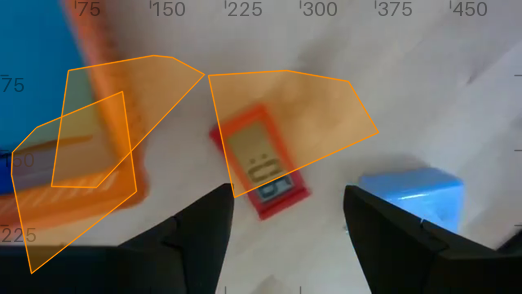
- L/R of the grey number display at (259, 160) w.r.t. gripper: left
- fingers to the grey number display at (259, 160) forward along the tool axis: 46 millimetres
